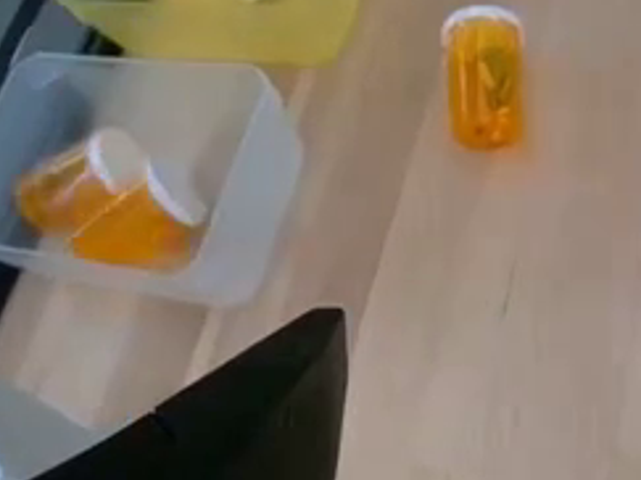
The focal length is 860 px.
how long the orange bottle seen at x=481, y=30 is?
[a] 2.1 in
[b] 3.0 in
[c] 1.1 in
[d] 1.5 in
[b]
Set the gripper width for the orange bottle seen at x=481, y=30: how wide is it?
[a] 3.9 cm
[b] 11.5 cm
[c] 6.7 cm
[a]
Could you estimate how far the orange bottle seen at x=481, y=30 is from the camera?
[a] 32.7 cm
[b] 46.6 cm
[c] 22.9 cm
[b]
